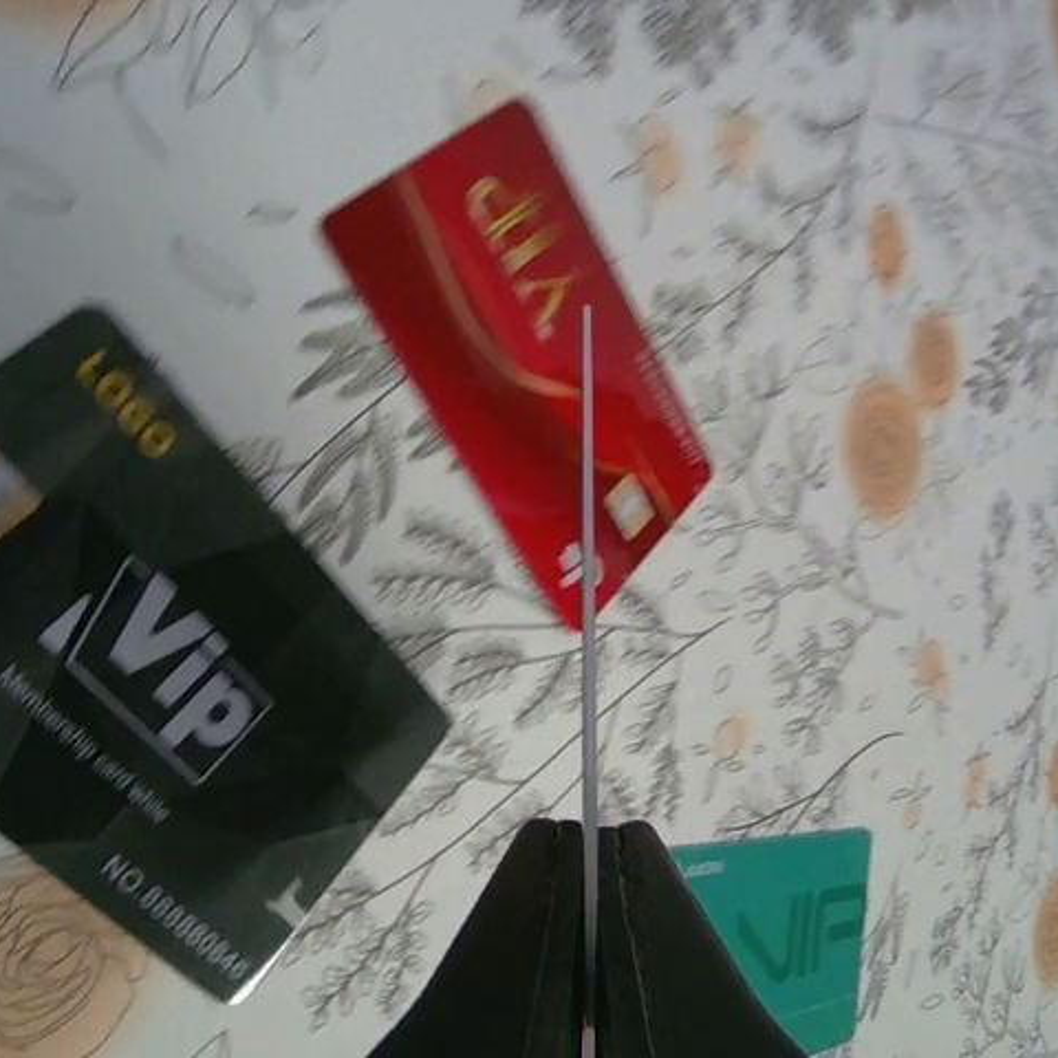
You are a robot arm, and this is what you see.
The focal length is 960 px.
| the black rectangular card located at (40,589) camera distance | 0.119 m |
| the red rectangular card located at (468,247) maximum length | 0.085 m |
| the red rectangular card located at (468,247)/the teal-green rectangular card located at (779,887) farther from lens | the teal-green rectangular card |
